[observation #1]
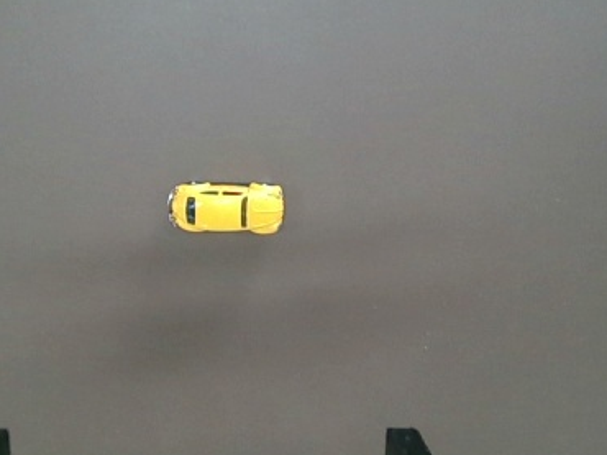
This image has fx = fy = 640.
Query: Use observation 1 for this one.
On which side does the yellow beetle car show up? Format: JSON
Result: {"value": "left"}
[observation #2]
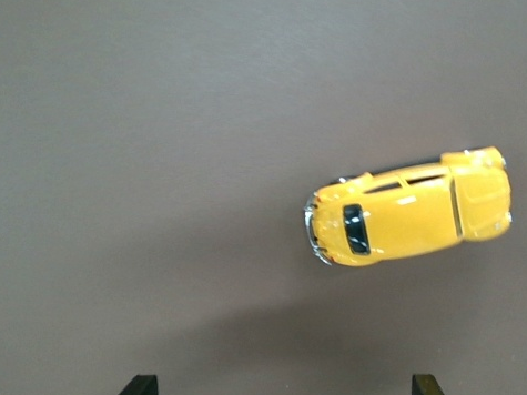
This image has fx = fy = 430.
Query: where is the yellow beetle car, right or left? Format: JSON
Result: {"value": "right"}
